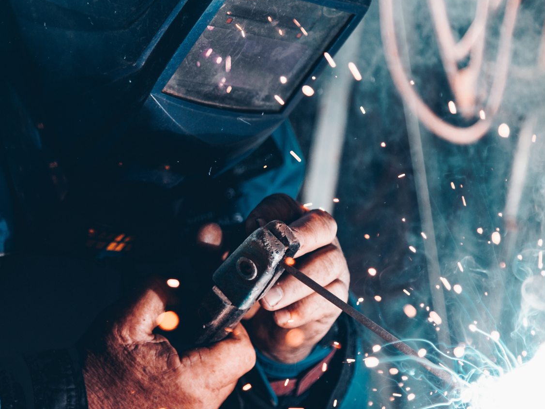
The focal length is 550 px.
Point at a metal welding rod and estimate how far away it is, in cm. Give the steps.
Pixel: (371, 326)
Opposite edges: (283, 265), (459, 386)
Size in the image = √((459 - 283)² + (386 - 265)²) = 214 px
Actual size ≈ 15.0 cm
Distance = focal length × actual size / size in the image = 550 × 15.0 / 214 = 38.6 cm
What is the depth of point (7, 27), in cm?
40.6
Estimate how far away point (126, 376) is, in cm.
39.0
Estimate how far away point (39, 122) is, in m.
0.434
